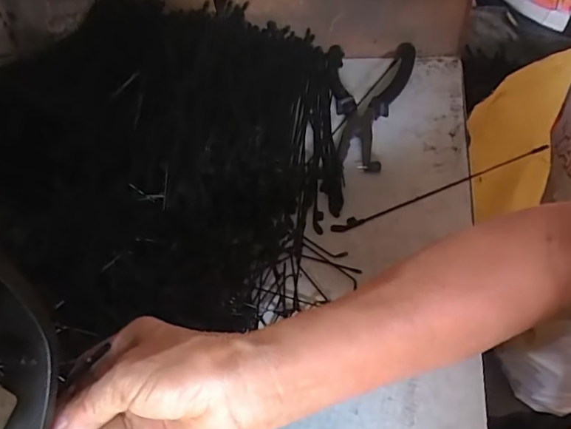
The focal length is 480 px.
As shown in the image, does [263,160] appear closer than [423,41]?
Yes

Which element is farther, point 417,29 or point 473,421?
point 417,29

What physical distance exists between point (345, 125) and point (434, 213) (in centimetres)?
12.9

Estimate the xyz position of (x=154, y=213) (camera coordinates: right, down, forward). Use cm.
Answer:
(-10.3, -0.1, 37.5)

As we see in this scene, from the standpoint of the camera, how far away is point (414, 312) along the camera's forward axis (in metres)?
0.26

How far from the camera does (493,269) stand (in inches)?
10.63

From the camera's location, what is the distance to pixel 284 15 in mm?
528

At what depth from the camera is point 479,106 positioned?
544mm

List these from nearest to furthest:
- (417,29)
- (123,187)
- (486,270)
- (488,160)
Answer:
(486,270) → (123,187) → (417,29) → (488,160)

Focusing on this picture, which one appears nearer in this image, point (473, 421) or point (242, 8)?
point (473, 421)

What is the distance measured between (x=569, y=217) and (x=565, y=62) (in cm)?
40.2

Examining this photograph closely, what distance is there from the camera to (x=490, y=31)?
69.7cm

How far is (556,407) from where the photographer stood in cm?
90.1

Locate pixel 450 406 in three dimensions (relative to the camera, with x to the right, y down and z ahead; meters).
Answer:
(0.102, 0.118, 0.293)

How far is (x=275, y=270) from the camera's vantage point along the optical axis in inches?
14.62

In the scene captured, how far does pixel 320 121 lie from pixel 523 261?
254 mm

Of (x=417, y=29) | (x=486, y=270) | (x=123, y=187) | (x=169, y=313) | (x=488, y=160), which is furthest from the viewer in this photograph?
(x=488, y=160)

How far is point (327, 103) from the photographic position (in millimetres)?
492

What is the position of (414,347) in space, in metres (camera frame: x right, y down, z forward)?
(0.070, 0.072, 0.259)

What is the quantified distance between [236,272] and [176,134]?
0.432 ft

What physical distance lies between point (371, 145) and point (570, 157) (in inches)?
18.46

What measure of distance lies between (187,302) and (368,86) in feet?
1.02

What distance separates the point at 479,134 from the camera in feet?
1.80
